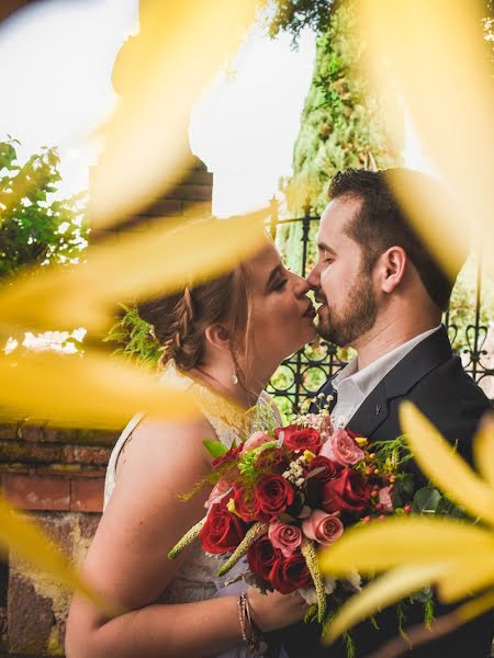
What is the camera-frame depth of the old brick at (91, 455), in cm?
258.2
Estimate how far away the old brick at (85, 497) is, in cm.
257.2
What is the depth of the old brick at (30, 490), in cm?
260.7
